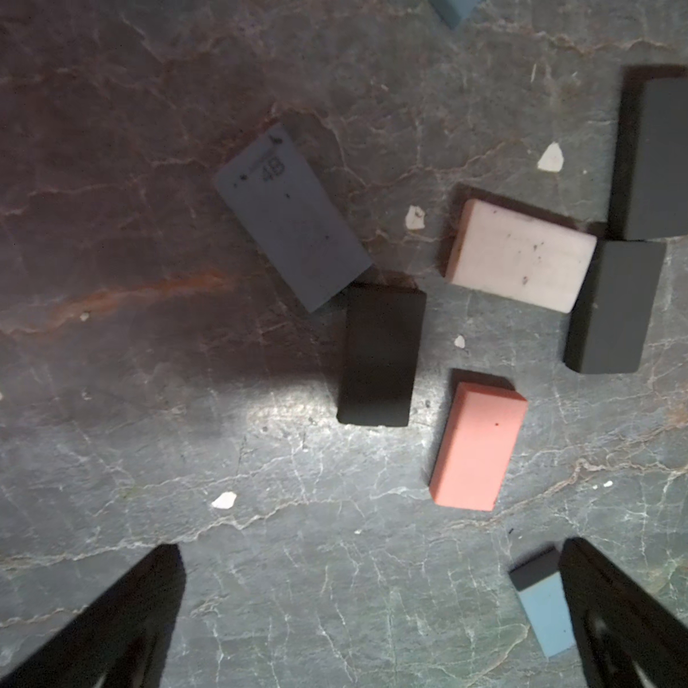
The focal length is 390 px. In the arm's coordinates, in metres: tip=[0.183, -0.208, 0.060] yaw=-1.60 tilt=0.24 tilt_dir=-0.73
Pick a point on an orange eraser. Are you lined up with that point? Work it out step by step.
Orange eraser: at (487, 409)
Going straight down, the gripper lands at: (348, 445)
Offset right in the picture ~ 0.049 m
Offset up in the picture ~ 0.014 m
Picture right, in the arm's axes = (cos(yaw), sin(yaw)) = (cos(-1.60), sin(-1.60)) = (-0.029, -1.000)
Picture up, in the arm's axes = (-sin(yaw), cos(yaw)) = (1.000, -0.029)
Move = offset right * picture right + offset up * picture up = 0.049 * (-0.029, -1.000) + 0.014 * (1.000, -0.029) = (0.013, -0.049) m
Target = tip + move = (0.183, -0.208) + (0.013, -0.049) = (0.196, -0.257) m
Length of the move = sqrt(0.013**2 + (-0.049)**2) = 0.051 m
Lined up (within 0.02 m)? 0.051 >= 0.02, so no
